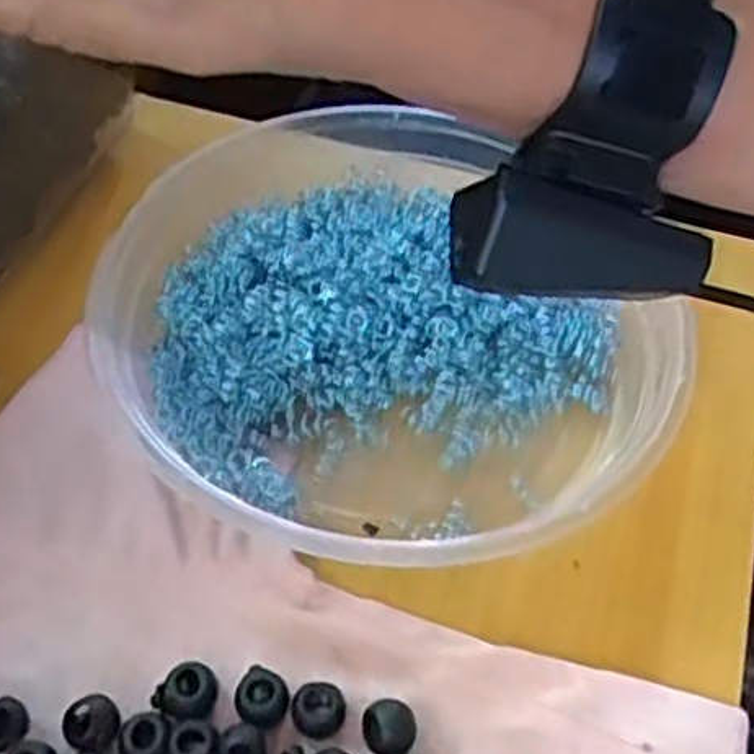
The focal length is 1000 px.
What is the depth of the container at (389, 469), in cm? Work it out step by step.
Opposite edges: (86, 330), (697, 330)
True size: about 22.7 cm
Size in pixels = 697 - 86 = 611 px
Depth = focal length * true size / size in pixels = 1000 * 22.7 / 611 = 37.2 cm
